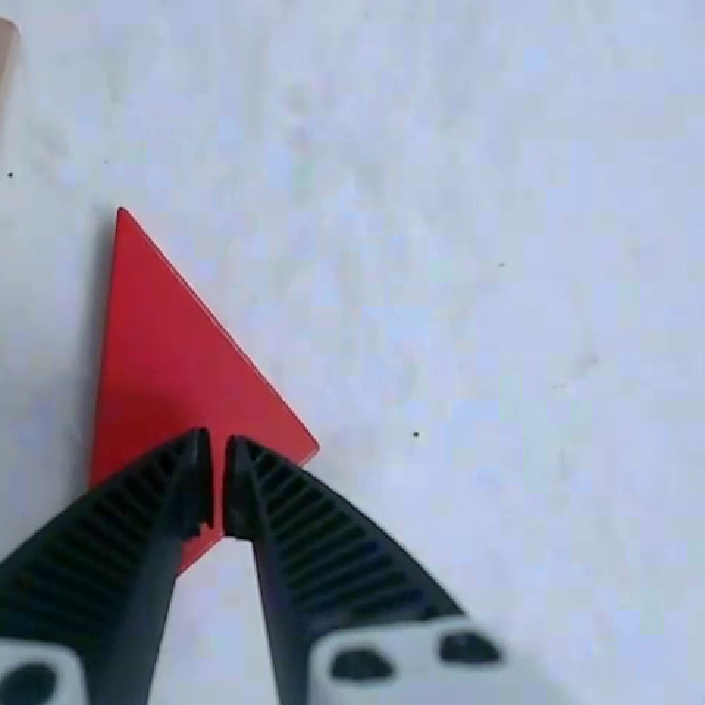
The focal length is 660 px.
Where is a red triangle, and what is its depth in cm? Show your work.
Position in the image: (169, 354)
Endpoints: (93, 438), (225, 330)
Apparent size = sqrt((225 - 93)^2 + (438 - 330)^2) = 171 px
True size: about 3.6 cm
Depth = focal length * true size / apparent size = 660 * 3.6 / 171 = 13.9 cm
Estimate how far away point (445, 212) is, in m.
0.162
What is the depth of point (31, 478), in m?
0.143
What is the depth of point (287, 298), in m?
0.154
